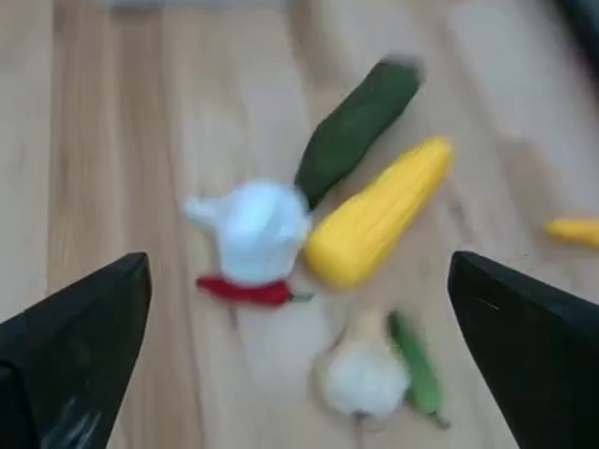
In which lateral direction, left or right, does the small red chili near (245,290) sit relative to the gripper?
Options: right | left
left
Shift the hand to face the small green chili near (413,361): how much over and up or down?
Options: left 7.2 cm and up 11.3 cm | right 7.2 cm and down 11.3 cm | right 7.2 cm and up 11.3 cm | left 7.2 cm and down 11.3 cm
right 7.2 cm and down 11.3 cm
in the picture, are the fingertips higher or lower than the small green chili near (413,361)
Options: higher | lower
higher
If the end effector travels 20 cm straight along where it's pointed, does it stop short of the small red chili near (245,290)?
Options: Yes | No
No
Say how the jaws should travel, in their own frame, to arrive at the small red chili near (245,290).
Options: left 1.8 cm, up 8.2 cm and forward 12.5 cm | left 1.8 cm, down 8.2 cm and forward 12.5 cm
left 1.8 cm, down 8.2 cm and forward 12.5 cm
